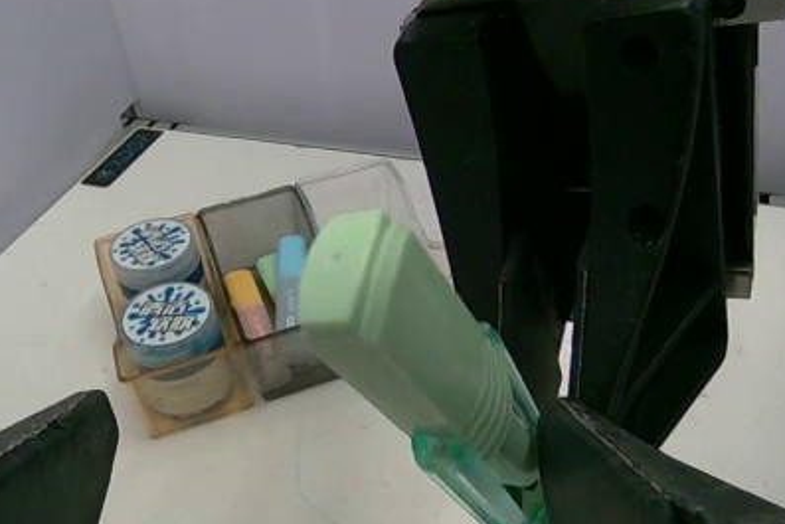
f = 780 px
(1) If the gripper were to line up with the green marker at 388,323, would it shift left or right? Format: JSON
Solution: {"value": "right"}
